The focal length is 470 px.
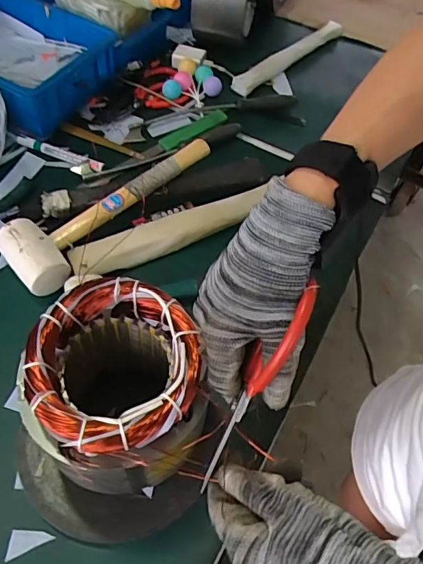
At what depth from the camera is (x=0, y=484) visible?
1.467 feet

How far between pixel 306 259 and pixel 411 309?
1321mm

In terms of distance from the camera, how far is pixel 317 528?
263 mm

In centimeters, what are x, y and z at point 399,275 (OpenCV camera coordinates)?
(60.2, -2.1, 149.6)

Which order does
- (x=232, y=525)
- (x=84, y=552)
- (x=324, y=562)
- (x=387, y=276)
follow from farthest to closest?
(x=387, y=276), (x=84, y=552), (x=232, y=525), (x=324, y=562)

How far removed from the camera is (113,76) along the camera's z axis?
2.317 feet

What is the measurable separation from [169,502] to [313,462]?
0.828 m

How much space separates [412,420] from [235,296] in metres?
0.307

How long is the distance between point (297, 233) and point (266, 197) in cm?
3.3

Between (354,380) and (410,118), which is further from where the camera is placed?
(354,380)

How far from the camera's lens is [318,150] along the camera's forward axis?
291 millimetres

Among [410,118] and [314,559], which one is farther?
[410,118]

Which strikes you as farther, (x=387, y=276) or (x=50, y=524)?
(x=387, y=276)

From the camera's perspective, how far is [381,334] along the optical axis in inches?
57.03

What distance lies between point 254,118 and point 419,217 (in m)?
1.002

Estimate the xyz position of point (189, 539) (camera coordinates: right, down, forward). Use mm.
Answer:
(-20, 238, 436)

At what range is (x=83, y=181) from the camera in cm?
64.0

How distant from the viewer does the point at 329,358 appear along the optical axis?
1.290 metres

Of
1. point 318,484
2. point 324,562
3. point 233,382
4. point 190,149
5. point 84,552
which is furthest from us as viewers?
point 318,484

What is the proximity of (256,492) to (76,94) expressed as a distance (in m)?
0.604

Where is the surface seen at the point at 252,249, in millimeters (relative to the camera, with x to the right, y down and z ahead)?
(26, -21, 297)

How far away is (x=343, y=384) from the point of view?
1273 millimetres

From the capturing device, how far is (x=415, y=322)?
1.466 meters
